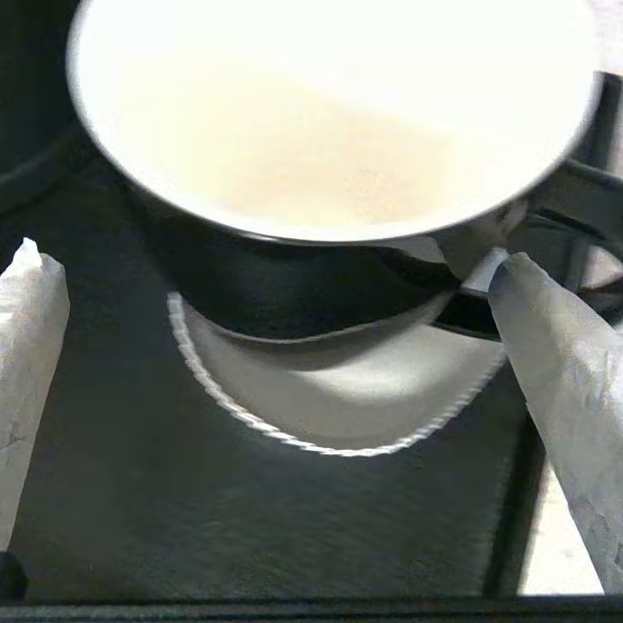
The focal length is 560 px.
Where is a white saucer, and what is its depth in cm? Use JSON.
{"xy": [346, 394], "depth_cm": 16.7}
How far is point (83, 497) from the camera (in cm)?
16.4
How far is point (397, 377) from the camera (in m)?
0.17
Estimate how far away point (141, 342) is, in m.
0.18
